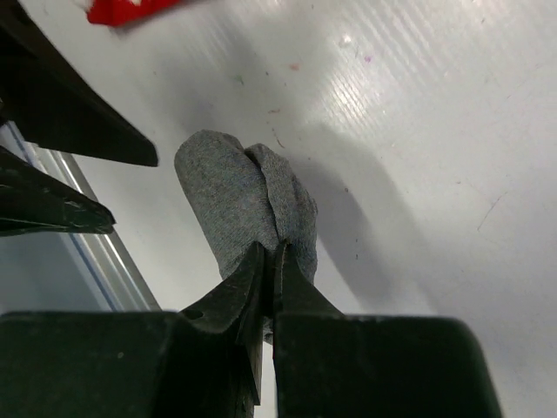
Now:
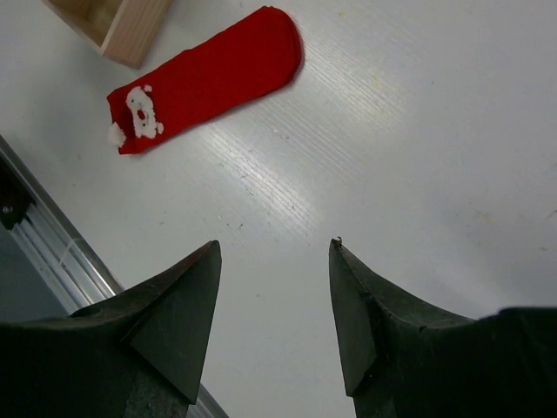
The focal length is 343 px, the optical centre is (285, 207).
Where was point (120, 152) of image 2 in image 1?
[90, 21]
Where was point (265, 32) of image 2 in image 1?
out of view
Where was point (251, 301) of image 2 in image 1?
hidden
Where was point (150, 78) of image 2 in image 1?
out of view
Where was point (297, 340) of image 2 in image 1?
hidden
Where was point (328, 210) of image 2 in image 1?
[408, 217]
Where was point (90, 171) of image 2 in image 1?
[60, 39]
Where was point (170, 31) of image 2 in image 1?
out of view
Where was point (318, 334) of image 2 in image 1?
hidden
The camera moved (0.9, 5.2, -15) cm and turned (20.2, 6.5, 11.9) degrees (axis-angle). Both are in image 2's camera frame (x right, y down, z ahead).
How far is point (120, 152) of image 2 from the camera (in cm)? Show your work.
Match in image 1: (90, 21)
Lens distortion: small
With the camera's turn undone = (90, 21) rotated by (-20.2, -6.5, -11.9) degrees = (36, 193)
Disparity in x = 36 − 120 = -84 px
Pixels from centre = 36 − 285 = -249 px
Depth = (focal length × move right − pixels from centre × move ahead) / disparity = (343 × 0.9 − (-249) × (-15)) / (-84) = (308.7 − 3735) / (-84) = -3426.3 / (-84) = 40.8 cm
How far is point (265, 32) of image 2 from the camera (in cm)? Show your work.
Match in image 1: out of view, so can't triangulate
Depth by eye ≈ 32.8 cm
